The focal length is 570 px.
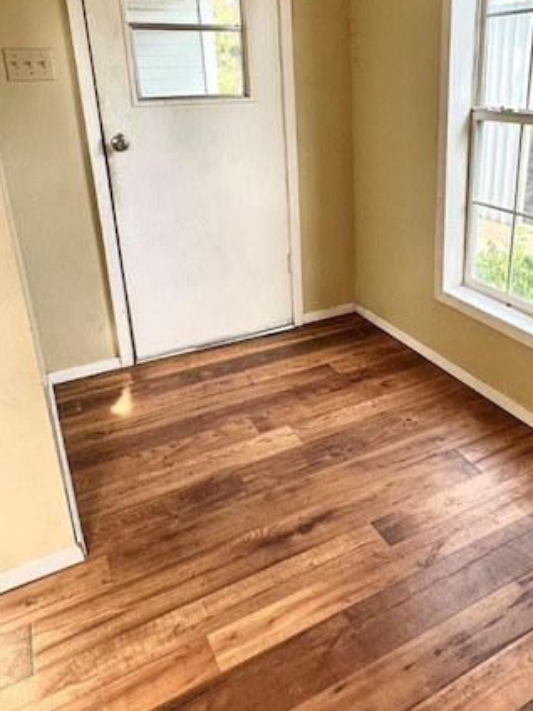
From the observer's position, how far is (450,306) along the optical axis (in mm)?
2510

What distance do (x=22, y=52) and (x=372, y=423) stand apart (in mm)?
2032

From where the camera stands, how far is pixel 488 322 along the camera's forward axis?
2.29 metres

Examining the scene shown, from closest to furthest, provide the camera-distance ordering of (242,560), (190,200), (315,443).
(242,560)
(315,443)
(190,200)

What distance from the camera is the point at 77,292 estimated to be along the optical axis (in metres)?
2.73

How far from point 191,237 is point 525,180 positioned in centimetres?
157

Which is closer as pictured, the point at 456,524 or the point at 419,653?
the point at 419,653

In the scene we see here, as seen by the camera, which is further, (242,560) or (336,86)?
(336,86)

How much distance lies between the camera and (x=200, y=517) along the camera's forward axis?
2.00m

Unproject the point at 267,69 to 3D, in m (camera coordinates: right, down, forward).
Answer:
(0.01, -1.39, 2.60)

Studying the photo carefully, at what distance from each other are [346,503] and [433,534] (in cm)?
30

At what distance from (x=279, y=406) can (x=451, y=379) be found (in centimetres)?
80

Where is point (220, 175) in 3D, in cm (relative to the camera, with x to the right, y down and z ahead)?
(-22, -89, 273)

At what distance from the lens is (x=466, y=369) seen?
2525mm

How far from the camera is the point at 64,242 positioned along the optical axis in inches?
102

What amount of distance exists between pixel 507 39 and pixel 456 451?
5.24ft

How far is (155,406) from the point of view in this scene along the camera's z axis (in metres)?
2.61

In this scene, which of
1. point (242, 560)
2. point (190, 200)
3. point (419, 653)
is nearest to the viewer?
point (419, 653)

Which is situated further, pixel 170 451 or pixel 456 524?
pixel 170 451

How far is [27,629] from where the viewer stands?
1721 mm

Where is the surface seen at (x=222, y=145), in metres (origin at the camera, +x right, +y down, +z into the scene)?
(-0.21, -1.03, 2.68)

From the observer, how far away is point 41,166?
244 cm

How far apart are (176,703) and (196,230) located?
193cm
